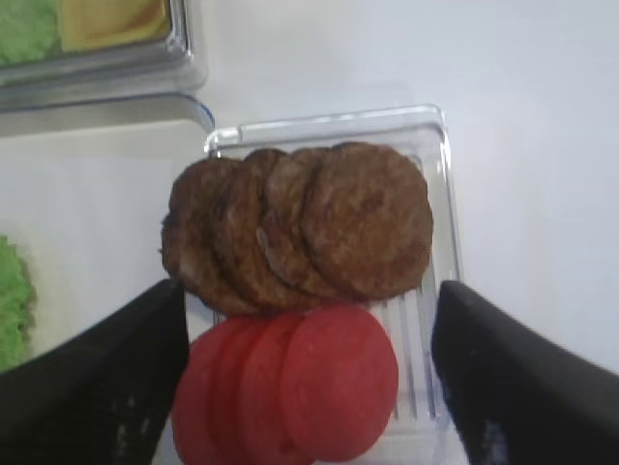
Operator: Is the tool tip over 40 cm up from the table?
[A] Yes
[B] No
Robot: B
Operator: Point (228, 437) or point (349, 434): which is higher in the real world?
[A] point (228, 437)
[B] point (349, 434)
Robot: A
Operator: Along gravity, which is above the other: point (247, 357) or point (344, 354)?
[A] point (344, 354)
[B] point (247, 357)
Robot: B
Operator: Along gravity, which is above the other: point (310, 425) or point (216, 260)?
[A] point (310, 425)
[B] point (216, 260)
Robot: B
